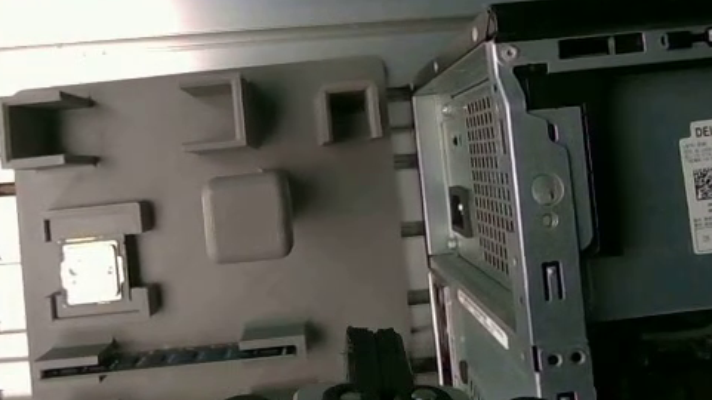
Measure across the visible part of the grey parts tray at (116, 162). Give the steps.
Physical span ≈ 21.8 cm
Opposite edges: (22, 262), (398, 215)
Apparent span = √((398 − 22)² + (262 − 215)²) = 379 px
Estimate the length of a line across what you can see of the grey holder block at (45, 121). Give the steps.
Physical span ≈ 4.1 cm
Opposite edges: (42, 89), (50, 167)
Apparent span = √((50 − 42)² + (167 − 89)²) = 78 px
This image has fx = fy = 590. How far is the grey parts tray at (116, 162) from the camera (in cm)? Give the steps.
Depth = focal length × physical span ÷ apparent span = 590 × 21.8 ÷ 379 = 33.9 cm
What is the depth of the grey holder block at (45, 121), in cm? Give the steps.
Depth = focal length × physical span ÷ apparent span = 590 × 4.1 ÷ 78 = 31.0 cm
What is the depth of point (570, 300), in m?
0.17
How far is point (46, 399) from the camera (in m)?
0.33
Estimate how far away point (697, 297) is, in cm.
18.7
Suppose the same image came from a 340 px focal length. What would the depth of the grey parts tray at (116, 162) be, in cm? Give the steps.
Depth = focal length × physical span ÷ apparent span = 340 × 21.8 ÷ 379 = 19.6 cm
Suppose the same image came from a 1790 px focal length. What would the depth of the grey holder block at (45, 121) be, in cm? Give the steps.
Depth = focal length × physical span ÷ apparent span = 1790 × 4.1 ÷ 78 = 94.1 cm
